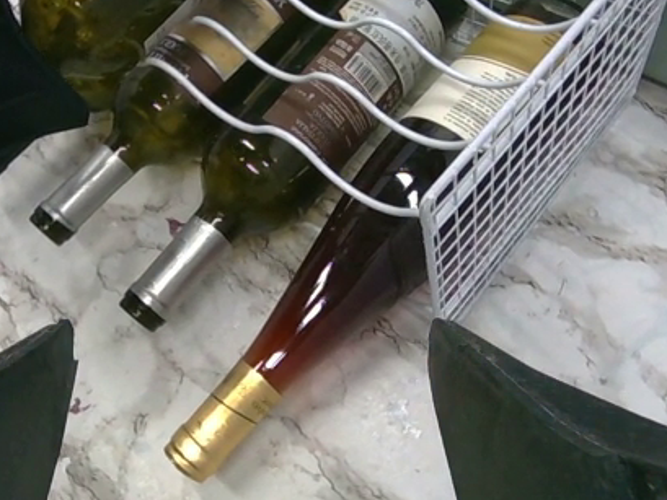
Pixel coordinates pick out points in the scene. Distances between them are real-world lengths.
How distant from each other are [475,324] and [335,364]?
82 millimetres

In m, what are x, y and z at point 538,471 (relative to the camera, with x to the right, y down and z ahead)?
(0.028, 0.030, 0.089)

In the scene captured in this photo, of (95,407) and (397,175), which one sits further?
(95,407)

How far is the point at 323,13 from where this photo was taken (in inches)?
16.02

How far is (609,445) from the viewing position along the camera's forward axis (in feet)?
0.256

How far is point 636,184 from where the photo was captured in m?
0.395

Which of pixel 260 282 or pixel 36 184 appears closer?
pixel 260 282

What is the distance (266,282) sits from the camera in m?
0.403

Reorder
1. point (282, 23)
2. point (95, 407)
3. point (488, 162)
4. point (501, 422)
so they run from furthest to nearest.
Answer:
point (282, 23), point (95, 407), point (488, 162), point (501, 422)

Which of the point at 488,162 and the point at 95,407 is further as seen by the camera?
the point at 95,407

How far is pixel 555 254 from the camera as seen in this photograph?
1.252ft

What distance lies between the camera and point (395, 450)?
1.126ft

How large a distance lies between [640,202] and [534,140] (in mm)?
127

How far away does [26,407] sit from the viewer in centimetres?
11.5

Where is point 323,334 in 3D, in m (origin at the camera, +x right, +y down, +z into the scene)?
(-0.006, 0.044, 0.331)

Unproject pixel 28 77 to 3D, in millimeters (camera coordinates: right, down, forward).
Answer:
(-148, -84, 297)

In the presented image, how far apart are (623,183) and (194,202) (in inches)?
10.76

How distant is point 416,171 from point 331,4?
0.470 ft

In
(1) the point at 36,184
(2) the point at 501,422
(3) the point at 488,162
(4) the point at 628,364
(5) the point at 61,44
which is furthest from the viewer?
(1) the point at 36,184

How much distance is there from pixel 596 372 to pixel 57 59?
32.7 cm

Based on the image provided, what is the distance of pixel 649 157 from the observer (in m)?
0.402

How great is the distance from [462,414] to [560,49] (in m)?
0.187

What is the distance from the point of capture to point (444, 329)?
0.139 meters
